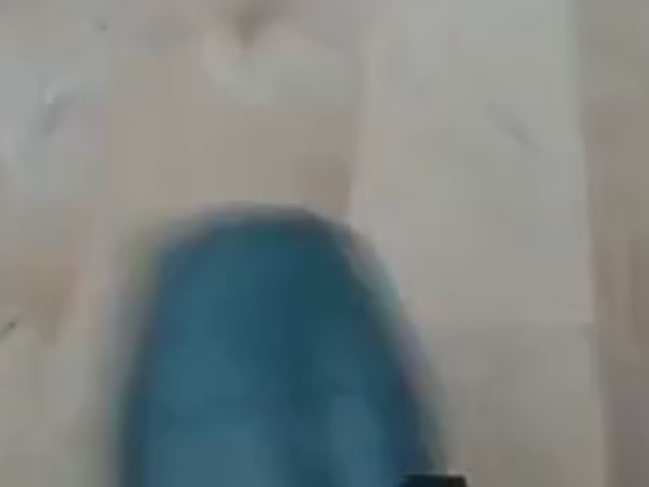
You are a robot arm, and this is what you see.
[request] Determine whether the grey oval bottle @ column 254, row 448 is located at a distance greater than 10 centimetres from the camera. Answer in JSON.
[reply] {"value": true}
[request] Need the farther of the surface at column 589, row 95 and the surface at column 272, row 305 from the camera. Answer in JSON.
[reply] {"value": "surface at column 589, row 95"}
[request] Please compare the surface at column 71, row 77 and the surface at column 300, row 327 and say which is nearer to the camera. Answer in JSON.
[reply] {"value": "surface at column 300, row 327"}
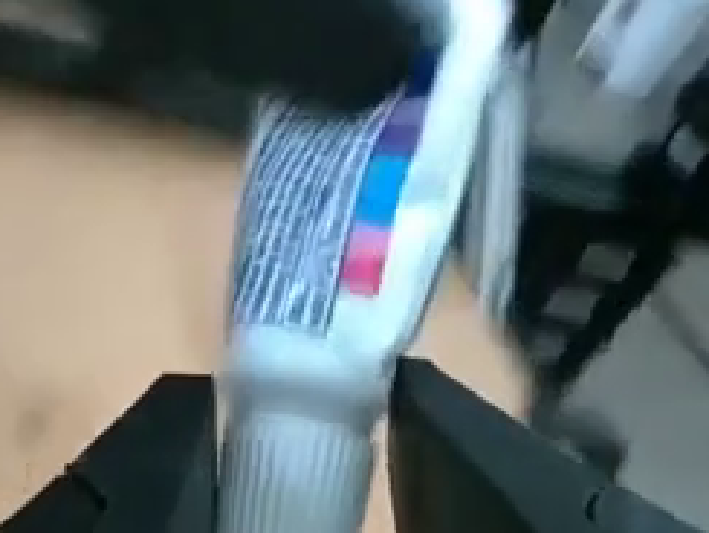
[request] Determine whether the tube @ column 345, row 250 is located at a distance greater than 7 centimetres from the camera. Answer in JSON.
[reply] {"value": true}
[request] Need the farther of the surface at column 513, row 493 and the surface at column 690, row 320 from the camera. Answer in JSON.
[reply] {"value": "surface at column 690, row 320"}
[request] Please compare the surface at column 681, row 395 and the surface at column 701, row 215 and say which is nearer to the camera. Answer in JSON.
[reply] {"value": "surface at column 701, row 215"}
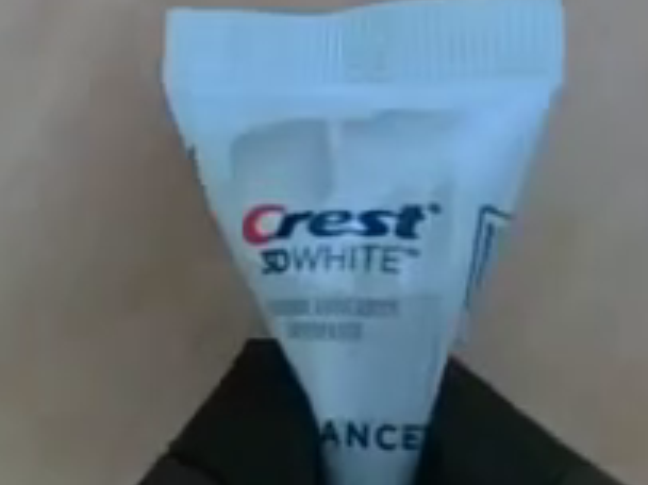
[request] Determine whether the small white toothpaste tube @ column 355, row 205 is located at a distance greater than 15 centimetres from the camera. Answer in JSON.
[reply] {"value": false}
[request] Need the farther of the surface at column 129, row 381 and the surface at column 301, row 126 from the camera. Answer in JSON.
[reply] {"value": "surface at column 129, row 381"}
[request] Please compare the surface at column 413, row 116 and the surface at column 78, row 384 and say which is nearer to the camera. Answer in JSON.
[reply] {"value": "surface at column 413, row 116"}
